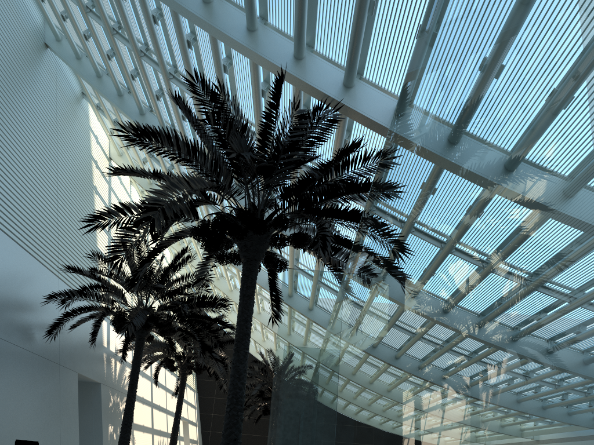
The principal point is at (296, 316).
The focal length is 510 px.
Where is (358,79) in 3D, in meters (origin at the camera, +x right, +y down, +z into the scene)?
(1.01, -3.87, 8.24)

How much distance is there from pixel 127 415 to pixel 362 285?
11.2 m

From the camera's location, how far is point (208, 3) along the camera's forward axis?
336 inches

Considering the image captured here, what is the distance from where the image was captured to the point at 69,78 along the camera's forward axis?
1757 centimetres

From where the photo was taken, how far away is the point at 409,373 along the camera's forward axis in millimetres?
1557

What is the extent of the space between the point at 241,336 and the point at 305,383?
3.66 meters

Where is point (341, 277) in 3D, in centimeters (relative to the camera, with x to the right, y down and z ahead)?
(37, -32, 416)

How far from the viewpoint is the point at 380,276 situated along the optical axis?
229cm

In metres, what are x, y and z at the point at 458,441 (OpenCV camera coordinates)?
(0.34, 0.26, 1.07)

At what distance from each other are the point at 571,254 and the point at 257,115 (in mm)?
10609

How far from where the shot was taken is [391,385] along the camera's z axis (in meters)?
1.82

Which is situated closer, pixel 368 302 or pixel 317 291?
pixel 368 302

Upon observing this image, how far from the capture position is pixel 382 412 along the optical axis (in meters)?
1.96

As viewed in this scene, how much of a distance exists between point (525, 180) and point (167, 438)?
2636 centimetres

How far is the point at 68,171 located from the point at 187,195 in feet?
39.2

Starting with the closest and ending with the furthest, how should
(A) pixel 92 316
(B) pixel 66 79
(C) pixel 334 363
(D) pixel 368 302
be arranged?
(D) pixel 368 302 < (C) pixel 334 363 < (A) pixel 92 316 < (B) pixel 66 79

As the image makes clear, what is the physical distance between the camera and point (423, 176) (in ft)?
5.21

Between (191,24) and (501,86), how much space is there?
1080cm

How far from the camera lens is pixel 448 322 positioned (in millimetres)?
1203

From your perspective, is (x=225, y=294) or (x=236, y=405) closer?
(x=236, y=405)

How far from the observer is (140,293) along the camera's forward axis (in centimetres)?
1271

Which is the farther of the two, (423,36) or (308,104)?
(308,104)

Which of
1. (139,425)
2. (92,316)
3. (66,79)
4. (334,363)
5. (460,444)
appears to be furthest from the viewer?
(139,425)
